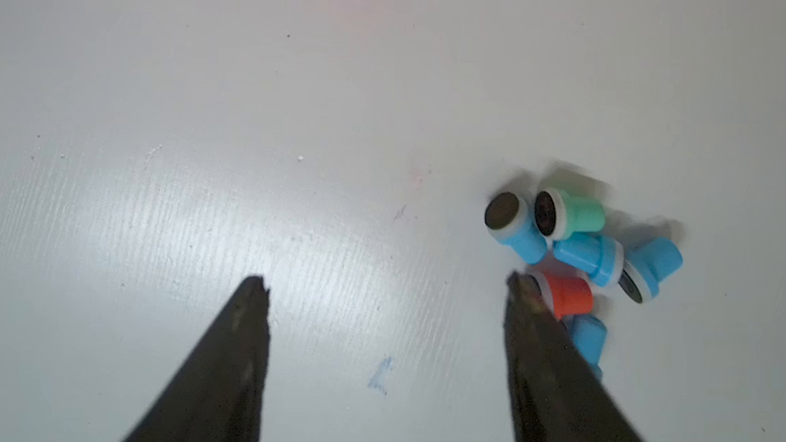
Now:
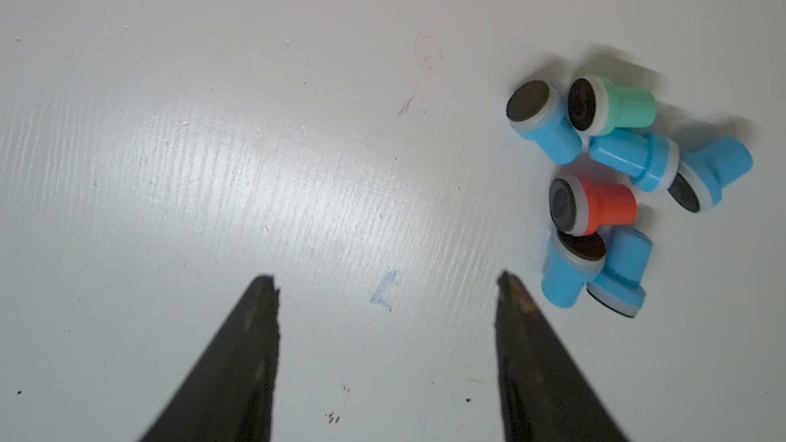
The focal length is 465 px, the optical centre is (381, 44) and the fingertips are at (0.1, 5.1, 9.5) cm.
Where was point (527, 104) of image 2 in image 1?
[502, 215]
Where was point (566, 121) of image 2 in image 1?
[534, 227]
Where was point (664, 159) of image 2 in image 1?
[612, 258]
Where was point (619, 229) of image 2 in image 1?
[579, 317]
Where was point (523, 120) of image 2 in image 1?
[499, 228]
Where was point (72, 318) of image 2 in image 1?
[91, 411]
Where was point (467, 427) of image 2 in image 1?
out of view
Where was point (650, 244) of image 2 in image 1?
[605, 329]
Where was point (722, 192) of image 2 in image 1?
[658, 286]
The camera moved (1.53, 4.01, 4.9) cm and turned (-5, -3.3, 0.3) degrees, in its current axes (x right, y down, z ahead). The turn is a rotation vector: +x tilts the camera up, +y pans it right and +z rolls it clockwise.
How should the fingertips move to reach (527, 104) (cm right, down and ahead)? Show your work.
In image 1: (502, 215)
Lens distortion: small, but non-square pixels can throw off triangulation
Depth by eye ≈ 21.8 cm
Right of the camera ≈ 6.8 cm
Down from the camera ≈ 2.6 cm
Offset = (right, down, depth) − fingertips = (6.8, 2.6, 21.8) − (0.1, 5.1, 9.5) = (6.7, -2.5, 12.3) cm
Is that point where the fingertips would close? no
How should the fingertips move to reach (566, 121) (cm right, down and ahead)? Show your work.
In image 1: (534, 227)
Lens distortion: small, but non-square pixels can throw off triangulation
Depth by eye ≈ 21.9 cm
Right of the camera ≈ 8.7 cm
Down from the camera ≈ 3.4 cm
Offset = (right, down, depth) − fingertips = (8.7, 3.4, 21.9) − (0.1, 5.1, 9.5) = (8.6, -1.7, 12.4) cm
Is that point where the fingertips would close? no
